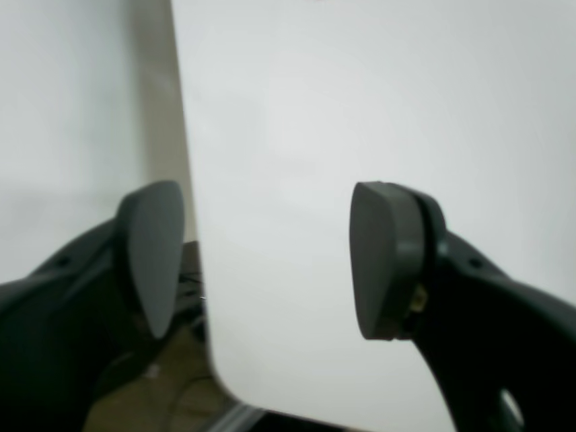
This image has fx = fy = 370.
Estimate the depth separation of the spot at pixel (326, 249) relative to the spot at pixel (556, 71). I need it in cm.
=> It's 8.4 centimeters farther away.
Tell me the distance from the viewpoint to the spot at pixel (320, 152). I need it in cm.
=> It's roughly 31.2 centimeters from the lens.
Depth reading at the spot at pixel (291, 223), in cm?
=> Estimated at 33.0 centimeters.
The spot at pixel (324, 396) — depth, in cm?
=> Roughly 32.5 centimeters.
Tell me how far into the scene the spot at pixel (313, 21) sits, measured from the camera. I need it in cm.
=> I'd say 30.5 centimeters.
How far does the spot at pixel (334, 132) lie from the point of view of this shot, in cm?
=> I'd estimate 30.5 centimeters.
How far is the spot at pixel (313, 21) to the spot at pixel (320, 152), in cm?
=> roughly 10.7 centimeters
